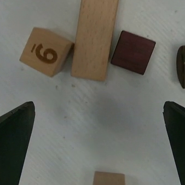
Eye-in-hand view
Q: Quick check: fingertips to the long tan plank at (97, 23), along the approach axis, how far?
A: 5.9 cm
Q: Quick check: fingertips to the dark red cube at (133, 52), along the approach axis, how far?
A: 4.3 cm
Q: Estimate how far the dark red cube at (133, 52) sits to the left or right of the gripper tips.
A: right: 2.6 cm
